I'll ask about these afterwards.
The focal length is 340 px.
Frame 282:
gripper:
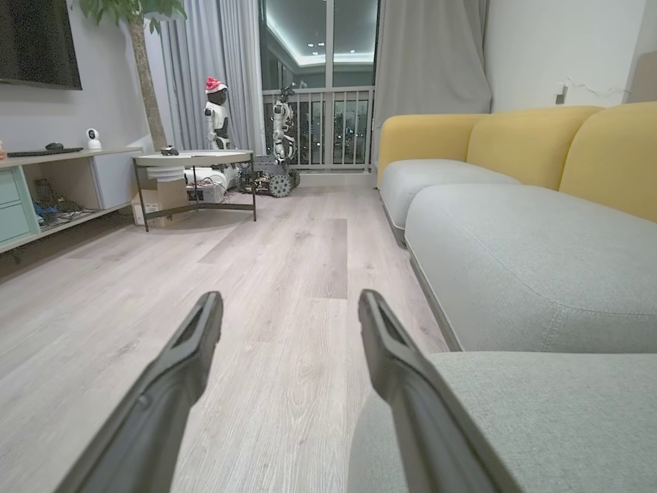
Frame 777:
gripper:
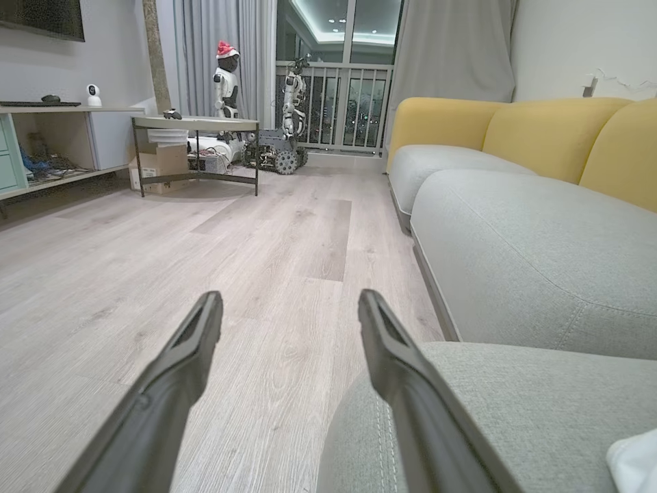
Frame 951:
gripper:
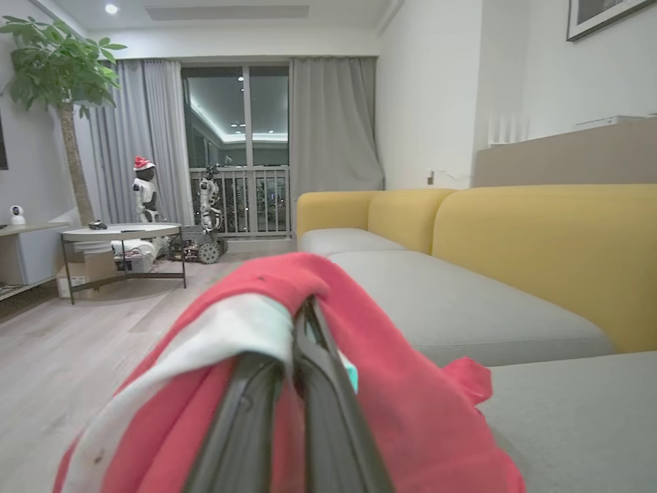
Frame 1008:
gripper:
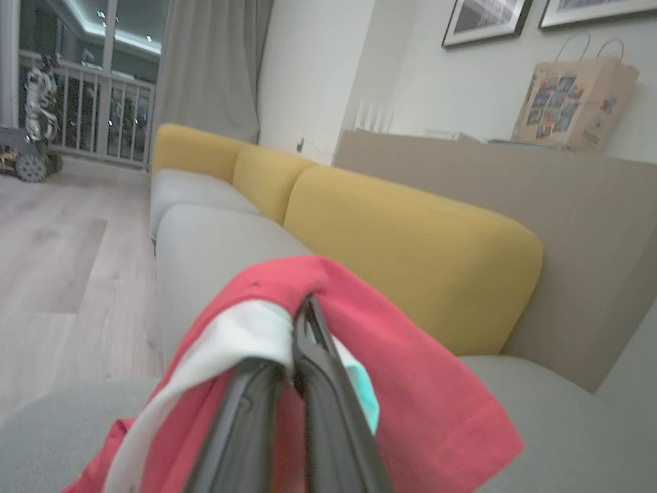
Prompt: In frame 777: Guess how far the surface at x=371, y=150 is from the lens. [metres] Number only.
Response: 3.80

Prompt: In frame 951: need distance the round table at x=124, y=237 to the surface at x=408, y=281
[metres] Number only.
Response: 1.83

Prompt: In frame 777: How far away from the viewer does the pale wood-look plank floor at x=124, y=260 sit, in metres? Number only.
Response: 1.21

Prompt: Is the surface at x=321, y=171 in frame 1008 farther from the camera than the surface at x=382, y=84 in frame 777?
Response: no

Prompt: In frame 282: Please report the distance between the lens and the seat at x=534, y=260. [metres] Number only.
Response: 0.72

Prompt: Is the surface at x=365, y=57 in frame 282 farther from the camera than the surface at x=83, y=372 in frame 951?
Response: yes

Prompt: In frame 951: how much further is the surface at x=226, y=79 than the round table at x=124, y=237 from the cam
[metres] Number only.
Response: 1.82

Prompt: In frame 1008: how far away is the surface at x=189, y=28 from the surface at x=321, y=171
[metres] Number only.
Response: 2.57

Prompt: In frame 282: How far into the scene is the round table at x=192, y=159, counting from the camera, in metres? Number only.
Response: 2.06

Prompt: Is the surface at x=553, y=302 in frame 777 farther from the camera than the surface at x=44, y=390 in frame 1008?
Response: no

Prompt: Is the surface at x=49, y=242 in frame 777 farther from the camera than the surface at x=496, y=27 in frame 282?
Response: no

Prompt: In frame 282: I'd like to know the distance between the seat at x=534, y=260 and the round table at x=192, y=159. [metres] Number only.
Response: 1.92

